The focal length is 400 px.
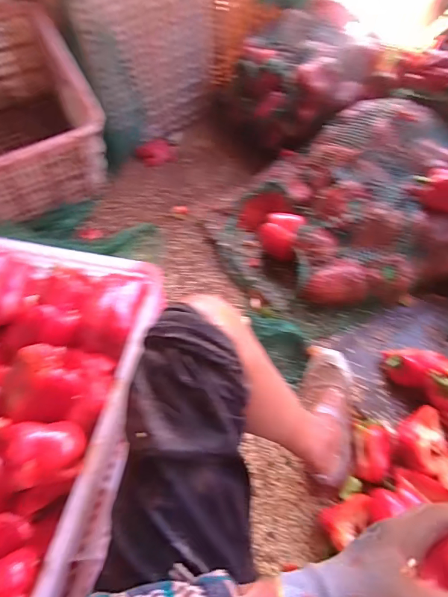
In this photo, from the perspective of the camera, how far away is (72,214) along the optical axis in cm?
106.2

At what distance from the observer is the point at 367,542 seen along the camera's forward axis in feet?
1.041

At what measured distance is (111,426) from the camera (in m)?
0.486

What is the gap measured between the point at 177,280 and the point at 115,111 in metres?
0.515

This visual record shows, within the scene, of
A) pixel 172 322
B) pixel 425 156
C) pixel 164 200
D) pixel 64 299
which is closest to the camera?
pixel 172 322

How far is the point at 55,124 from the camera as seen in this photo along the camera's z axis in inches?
43.09

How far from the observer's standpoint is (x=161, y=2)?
0.961 meters

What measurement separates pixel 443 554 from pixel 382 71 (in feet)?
3.273

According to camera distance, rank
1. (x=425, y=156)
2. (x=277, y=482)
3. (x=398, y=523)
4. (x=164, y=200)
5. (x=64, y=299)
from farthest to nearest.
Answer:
(x=164, y=200) > (x=425, y=156) > (x=277, y=482) > (x=64, y=299) > (x=398, y=523)

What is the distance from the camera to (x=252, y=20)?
114.2cm

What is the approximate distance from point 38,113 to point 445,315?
43.93 inches

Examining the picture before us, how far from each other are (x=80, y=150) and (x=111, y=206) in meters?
0.217

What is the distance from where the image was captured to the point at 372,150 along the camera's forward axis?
851mm

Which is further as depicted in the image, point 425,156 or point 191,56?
point 191,56

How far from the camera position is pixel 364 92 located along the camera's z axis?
0.973 m

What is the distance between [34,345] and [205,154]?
0.834m

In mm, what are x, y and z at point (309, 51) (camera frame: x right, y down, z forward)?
(214, -617, 994)

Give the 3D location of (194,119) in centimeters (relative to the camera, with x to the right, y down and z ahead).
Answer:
(-9.3, -57.1, 127.1)

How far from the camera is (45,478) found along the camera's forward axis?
43.8 centimetres

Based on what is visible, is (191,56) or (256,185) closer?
(256,185)

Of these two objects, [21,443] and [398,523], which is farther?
[21,443]

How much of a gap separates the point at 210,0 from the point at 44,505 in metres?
1.182

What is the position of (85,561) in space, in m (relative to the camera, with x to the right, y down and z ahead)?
(-0.171, 0.325, 0.492)
